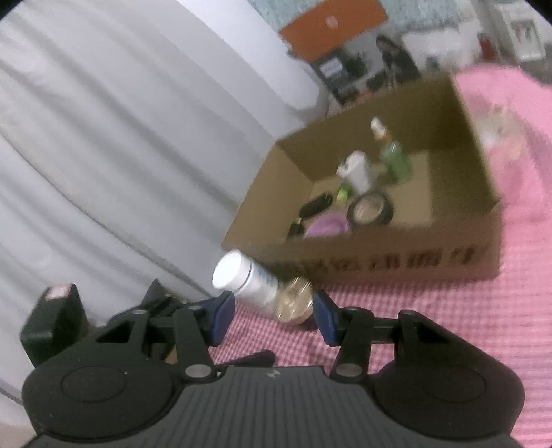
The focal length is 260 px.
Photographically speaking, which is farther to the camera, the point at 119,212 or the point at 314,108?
the point at 314,108

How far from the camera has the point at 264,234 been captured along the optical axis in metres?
0.395

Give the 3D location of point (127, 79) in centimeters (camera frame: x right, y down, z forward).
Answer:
(-76.8, -81.2, 100.4)

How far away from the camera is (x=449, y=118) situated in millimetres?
263

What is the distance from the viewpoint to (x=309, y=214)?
1.410 feet

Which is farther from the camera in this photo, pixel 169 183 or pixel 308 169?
pixel 169 183

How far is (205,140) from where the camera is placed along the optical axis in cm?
132.6

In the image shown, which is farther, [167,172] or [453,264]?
[167,172]

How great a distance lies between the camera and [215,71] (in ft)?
4.284

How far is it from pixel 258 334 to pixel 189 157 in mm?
1158

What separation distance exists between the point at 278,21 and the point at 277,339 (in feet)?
6.446

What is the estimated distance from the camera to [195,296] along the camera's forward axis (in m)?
1.267

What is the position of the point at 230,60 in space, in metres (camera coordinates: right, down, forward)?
(-0.249, -1.007, 1.222)

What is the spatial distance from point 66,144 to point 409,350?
1.343 meters

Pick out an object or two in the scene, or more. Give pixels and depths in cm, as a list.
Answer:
- white container [359, 169]: 35.6 cm
- grey curtain [121, 138]: 103.3 cm
- box [380, 262]: 22.7 cm
- purple lid [328, 226]: 37.1 cm
- canister [242, 276]: 30.0 cm
- round black-rimmed case [371, 209]: 34.5 cm

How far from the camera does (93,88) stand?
0.892 meters

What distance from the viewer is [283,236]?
1.391ft

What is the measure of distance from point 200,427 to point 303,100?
1.772m
